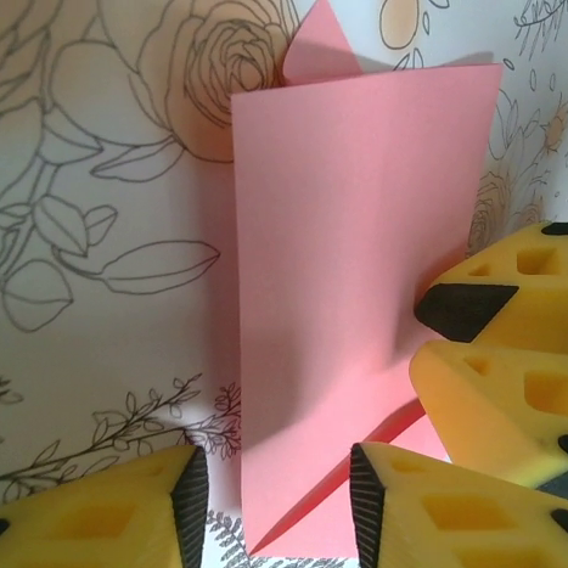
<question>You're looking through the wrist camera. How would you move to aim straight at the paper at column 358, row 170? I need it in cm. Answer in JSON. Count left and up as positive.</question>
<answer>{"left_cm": -1.6, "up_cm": 5.2}</answer>
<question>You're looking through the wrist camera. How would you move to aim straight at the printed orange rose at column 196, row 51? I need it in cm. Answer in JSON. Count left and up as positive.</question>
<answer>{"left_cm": 1.2, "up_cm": 7.3}</answer>
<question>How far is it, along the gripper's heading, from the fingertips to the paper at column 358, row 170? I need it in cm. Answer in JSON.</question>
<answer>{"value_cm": 2.5}</answer>
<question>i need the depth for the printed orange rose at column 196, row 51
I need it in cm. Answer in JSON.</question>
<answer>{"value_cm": 6.6}</answer>
